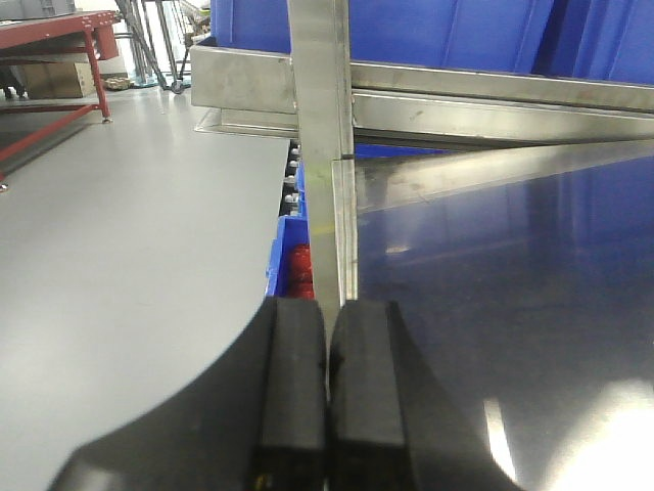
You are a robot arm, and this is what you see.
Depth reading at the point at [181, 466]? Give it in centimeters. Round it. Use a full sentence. The camera sees the point at [181, 466] at a depth of 6 cm.
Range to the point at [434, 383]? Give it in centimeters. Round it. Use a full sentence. From the lens, the point at [434, 383] is about 9 cm away.
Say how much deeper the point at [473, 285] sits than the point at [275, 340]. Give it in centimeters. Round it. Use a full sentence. From the camera, the point at [473, 285] is more distant than the point at [275, 340] by 25 cm.
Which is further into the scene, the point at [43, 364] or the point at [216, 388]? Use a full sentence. Between the point at [43, 364] and the point at [216, 388], the one lying at greater depth is the point at [43, 364].
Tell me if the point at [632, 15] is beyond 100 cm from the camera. No
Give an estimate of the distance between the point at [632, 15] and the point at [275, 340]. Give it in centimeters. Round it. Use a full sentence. The 3D distance between the point at [632, 15] and the point at [275, 340] comes to 71 cm.
